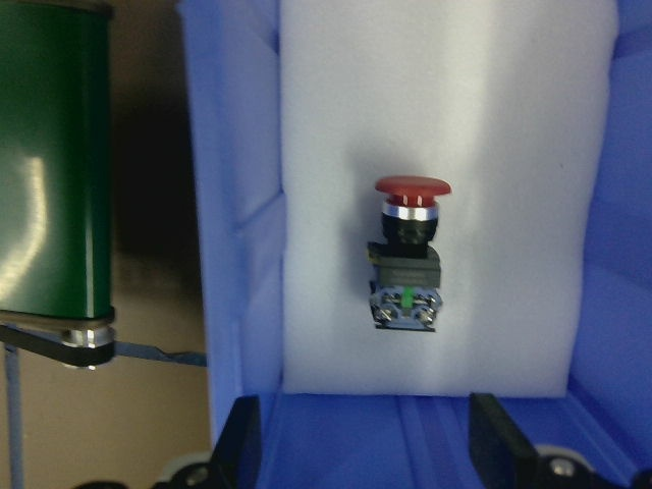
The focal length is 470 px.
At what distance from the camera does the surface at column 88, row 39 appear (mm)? Approximately 218 mm
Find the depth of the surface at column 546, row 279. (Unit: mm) Approximately 273 mm
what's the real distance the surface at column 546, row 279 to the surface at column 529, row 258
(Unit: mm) Approximately 17 mm
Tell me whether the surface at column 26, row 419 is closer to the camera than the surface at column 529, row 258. No
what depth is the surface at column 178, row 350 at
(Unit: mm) Approximately 324 mm
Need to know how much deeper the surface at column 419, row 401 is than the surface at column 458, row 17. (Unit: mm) Approximately 44 mm
